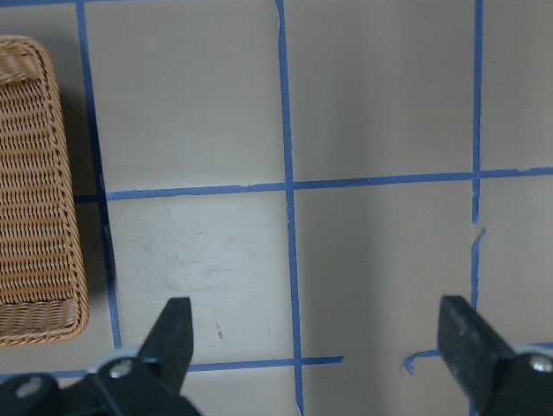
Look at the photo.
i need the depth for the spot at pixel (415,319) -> ~21.7 inches
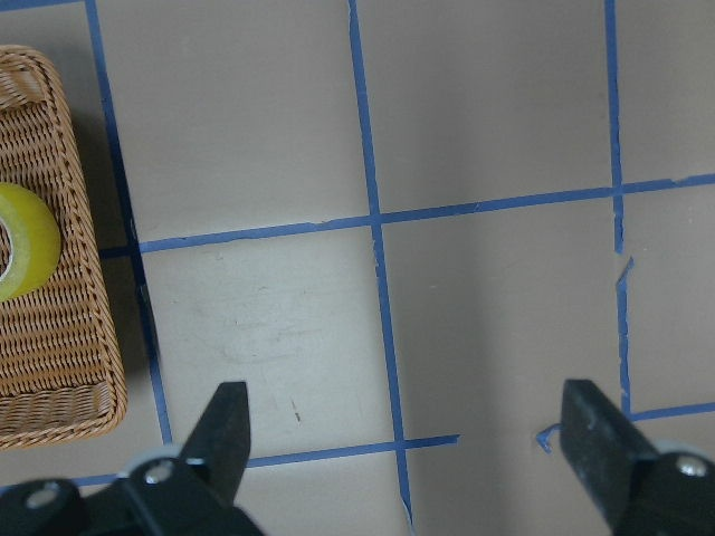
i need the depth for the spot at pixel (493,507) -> ~22.1 inches
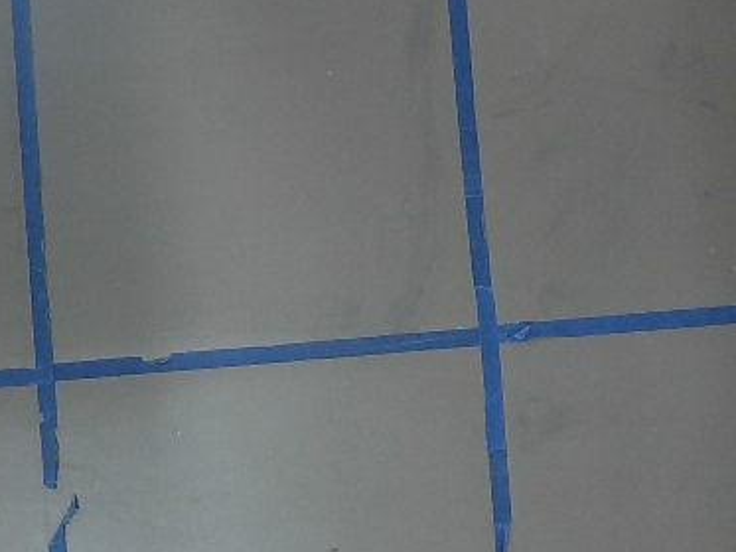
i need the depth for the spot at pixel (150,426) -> ~19.6 inches
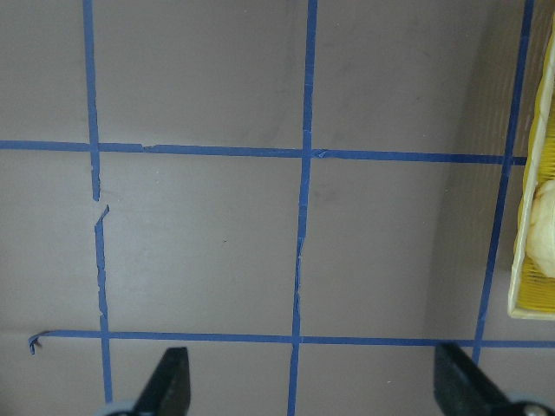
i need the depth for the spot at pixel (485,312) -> ~20.1 inches
